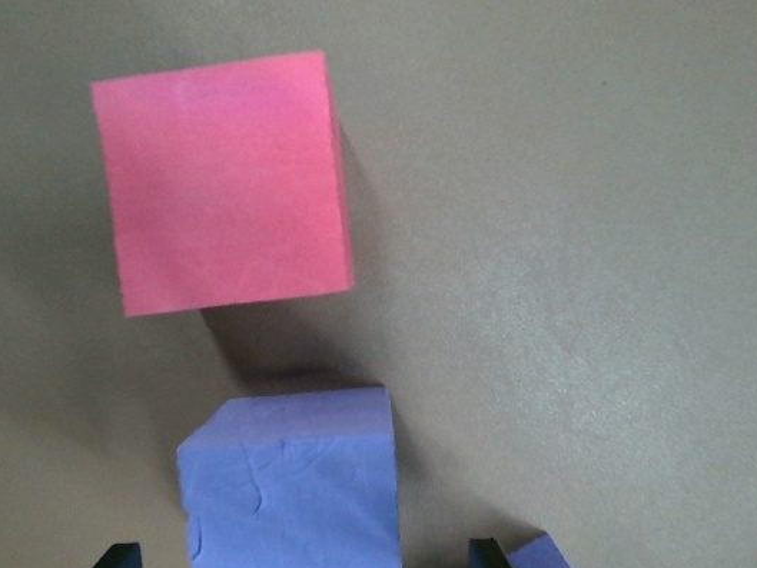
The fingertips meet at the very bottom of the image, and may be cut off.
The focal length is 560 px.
The pink cube @ (x=223, y=165) lies to the gripper's left.
The left-right offset of the purple block @ (x=288, y=475) with respect to the end effector is 0.4 cm left.
From the hand camera's perspective, the purple block @ (x=288, y=475) is offset from the gripper centerline by 2.7 cm up.
